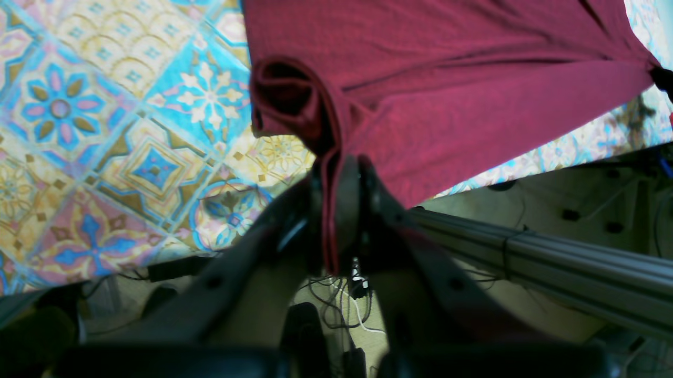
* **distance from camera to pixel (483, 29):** 0.386 metres
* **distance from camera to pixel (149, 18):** 0.265 metres
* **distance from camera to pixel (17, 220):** 0.241 metres
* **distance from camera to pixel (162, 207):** 0.278 metres
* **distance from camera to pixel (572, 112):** 0.445 metres
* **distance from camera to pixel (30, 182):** 0.243 metres
